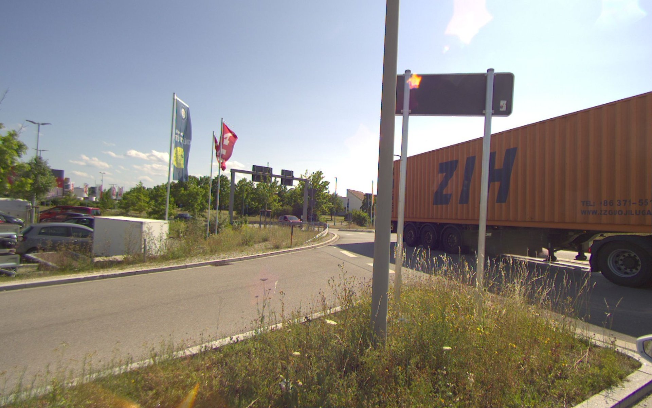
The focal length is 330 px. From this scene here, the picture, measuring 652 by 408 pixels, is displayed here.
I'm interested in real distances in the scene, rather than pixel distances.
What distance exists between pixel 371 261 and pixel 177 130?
1310 centimetres

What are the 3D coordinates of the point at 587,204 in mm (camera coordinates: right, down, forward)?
(6245, -35, 8044)

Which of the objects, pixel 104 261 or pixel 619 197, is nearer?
pixel 619 197

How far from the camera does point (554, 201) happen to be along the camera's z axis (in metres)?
8.85

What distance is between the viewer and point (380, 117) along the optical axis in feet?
10.3

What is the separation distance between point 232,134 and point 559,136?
722 inches

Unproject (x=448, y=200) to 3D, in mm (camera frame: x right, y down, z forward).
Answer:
(4564, -214, 12685)

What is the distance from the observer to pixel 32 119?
25396 mm

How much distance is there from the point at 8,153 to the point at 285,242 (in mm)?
8469

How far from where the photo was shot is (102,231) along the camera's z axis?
13.6m

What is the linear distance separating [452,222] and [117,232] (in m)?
13.1

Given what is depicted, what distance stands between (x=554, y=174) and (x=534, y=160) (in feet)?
2.31

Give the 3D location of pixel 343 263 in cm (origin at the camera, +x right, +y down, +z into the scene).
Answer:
(39, 147, 893)

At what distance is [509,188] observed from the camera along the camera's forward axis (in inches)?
398

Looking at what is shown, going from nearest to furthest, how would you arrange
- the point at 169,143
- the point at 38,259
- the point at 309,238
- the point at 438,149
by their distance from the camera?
the point at 38,259, the point at 438,149, the point at 309,238, the point at 169,143

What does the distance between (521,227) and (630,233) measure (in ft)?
9.42

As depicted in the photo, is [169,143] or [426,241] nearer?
[426,241]

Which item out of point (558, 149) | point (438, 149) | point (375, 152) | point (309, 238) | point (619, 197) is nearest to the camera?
point (375, 152)

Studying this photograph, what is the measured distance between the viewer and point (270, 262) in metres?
8.96

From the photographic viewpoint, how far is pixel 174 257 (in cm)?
1006

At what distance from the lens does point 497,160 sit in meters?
10.5

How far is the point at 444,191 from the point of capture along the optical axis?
1287 cm

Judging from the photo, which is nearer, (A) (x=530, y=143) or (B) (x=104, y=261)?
(A) (x=530, y=143)
